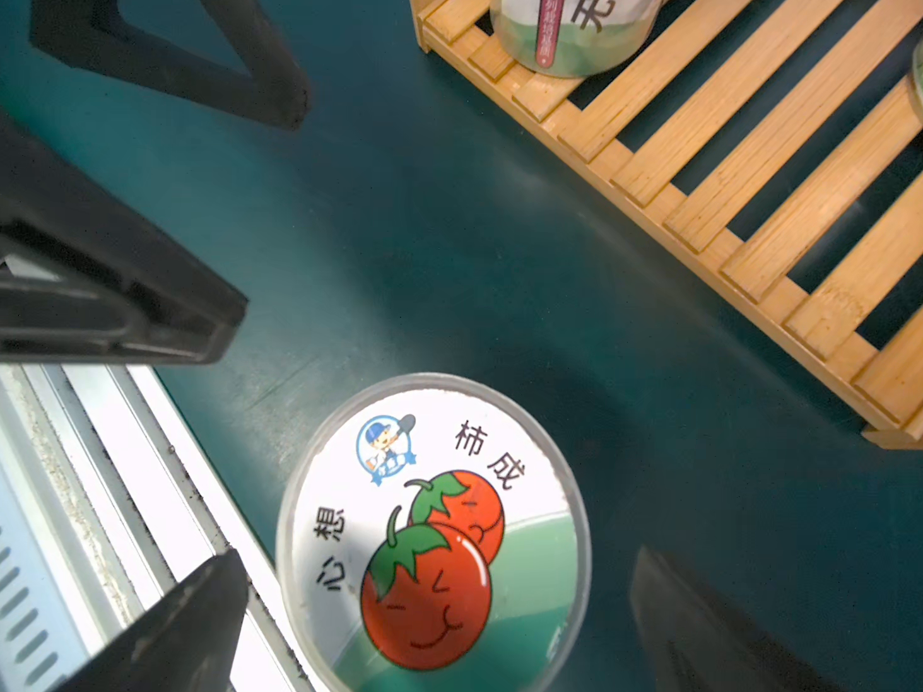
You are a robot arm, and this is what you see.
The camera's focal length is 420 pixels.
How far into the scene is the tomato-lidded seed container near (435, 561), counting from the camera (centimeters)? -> 10.8cm
